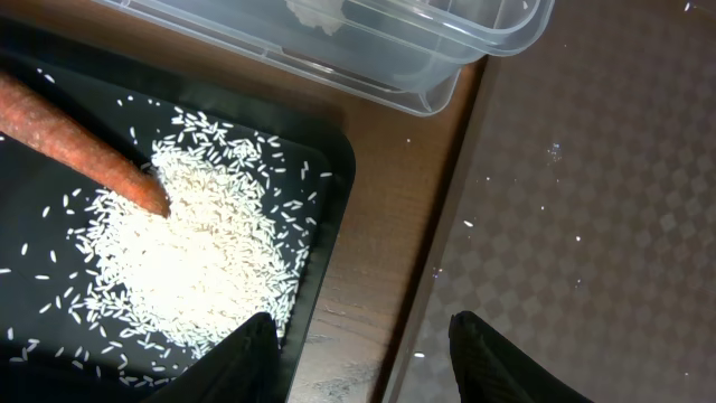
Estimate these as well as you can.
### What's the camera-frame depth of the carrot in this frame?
roughly 185 millimeters

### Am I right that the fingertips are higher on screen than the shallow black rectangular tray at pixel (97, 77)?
no

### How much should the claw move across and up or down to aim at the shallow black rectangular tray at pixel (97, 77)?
153 millimeters to the left, 45 millimeters up

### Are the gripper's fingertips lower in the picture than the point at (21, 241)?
yes

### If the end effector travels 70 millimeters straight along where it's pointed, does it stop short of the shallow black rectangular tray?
yes

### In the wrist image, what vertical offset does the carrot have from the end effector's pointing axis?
27 millimeters up

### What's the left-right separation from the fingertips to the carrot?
166 millimeters to the left

